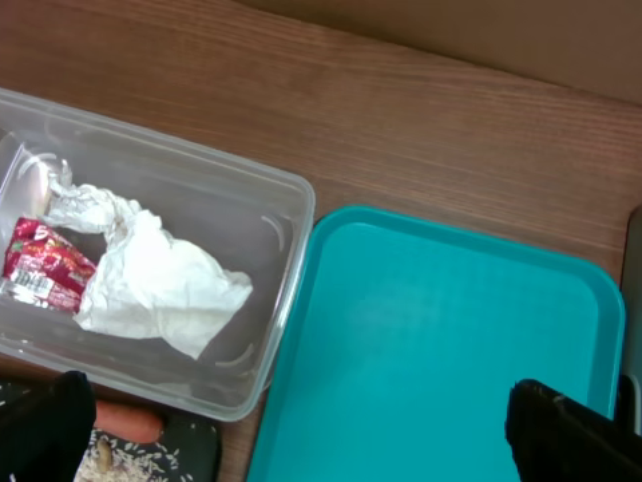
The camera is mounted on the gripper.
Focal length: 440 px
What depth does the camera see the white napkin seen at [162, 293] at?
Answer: 38 cm
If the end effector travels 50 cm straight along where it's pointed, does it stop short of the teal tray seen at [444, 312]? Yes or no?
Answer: no
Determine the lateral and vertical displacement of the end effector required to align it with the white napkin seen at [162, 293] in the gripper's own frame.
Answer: 12 cm to the left and 13 cm down
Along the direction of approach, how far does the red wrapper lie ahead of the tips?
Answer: 26 cm
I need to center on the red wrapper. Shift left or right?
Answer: left
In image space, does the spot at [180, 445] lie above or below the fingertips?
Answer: below
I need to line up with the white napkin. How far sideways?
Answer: 12 cm to the left
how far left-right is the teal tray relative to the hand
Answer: 14 cm to the right
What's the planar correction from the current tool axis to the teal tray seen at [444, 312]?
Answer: 14 cm to the right and 17 cm down
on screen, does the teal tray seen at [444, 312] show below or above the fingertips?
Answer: above
